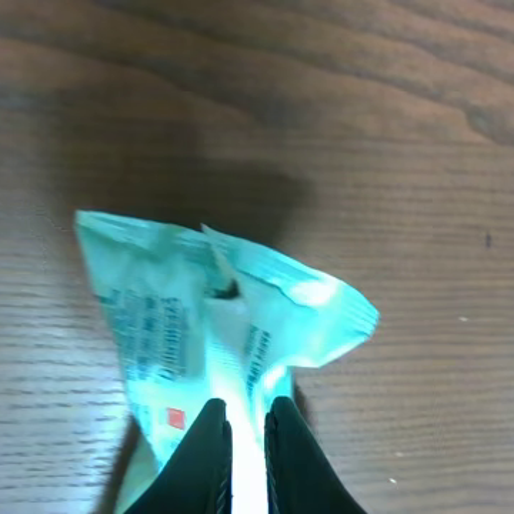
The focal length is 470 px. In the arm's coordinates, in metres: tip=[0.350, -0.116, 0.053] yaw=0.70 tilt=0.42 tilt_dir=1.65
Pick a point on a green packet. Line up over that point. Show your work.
Green packet: pixel (226, 314)
Where the gripper would land: (202, 336)
Offset right in the picture ≈ 0.001 m
Offset up in the picture ≈ 0.016 m
Picture right, in the arm's axes = (cos(yaw), sin(yaw)) = (cos(0.70), sin(0.70)) = (0.765, 0.644)
Picture up, in the arm's axes = (-sin(yaw), cos(yaw)) = (-0.644, 0.765)
Move = offset right · picture right + offset up · picture up = 0.001 · (0.765, 0.644) + 0.016 · (-0.644, 0.765) = (-0.010, 0.013) m
Target = tip + move = (0.350, -0.116) + (-0.010, 0.013) = (0.340, -0.103) m
Length of the move = √((-0.010)² + 0.013²) = 0.016 m
Lined up before the move (within 0.02 m)? 0.016 < 0.02, so yes
